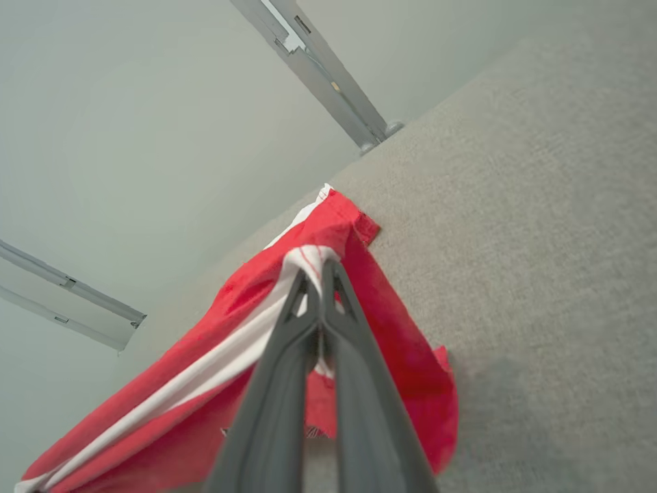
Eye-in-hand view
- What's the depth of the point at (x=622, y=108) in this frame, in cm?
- 20.1 cm
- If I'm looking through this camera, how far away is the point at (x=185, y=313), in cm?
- 52.4 cm
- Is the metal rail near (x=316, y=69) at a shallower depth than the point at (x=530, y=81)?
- No
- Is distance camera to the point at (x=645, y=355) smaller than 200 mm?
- Yes
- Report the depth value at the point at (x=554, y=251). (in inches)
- 7.1 in
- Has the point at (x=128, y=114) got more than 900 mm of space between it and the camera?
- No
